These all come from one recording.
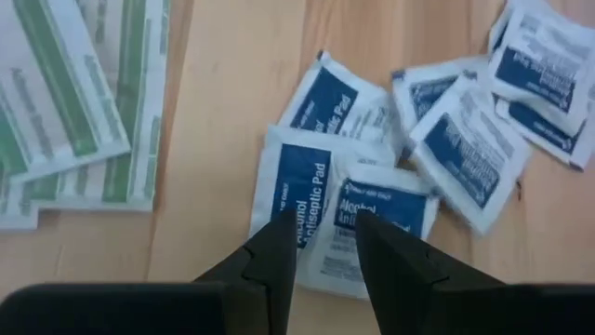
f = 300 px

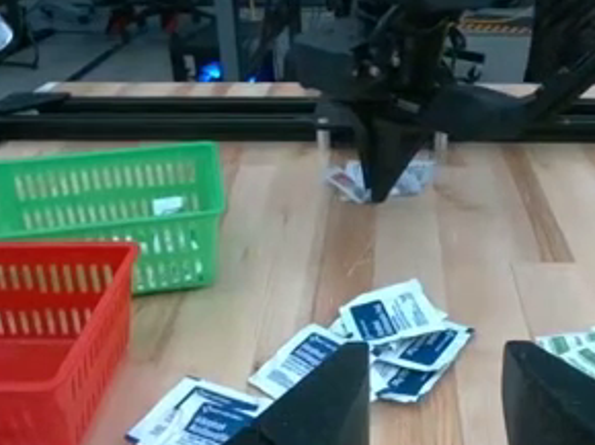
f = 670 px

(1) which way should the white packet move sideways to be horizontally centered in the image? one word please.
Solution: left
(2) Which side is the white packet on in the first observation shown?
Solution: right
